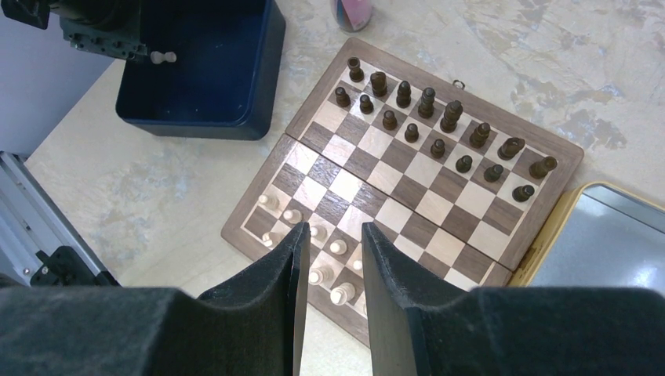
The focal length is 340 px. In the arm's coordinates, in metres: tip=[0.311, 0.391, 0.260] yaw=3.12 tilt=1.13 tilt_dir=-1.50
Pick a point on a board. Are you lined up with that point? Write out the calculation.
Board: pixel (408, 191)
Where the gripper would land if lowered vertically: (381, 253)
Gap right in the picture ~ 0.033 m
Gap up in the picture ~ 0.064 m
Picture right, in the arm's axes = (cos(yaw), sin(yaw)) = (cos(3.12), sin(3.12)) = (-1.000, 0.022)
Picture up, in the arm's axes = (-sin(yaw), cos(yaw)) = (-0.022, -1.000)
Move = gap right * picture right + gap up * picture up = 0.033 * (-1.000, 0.022) + 0.064 * (-0.022, -1.000) = (-0.034, -0.063) m
Goal = tip + move = (0.311, 0.391) + (-0.034, -0.063) = (0.277, 0.328) m
Length of the move = sqrt((-0.034)**2 + (-0.063)**2) = 0.072 m
Lined up (within 0.02 m)? 0.072 >= 0.02, so no
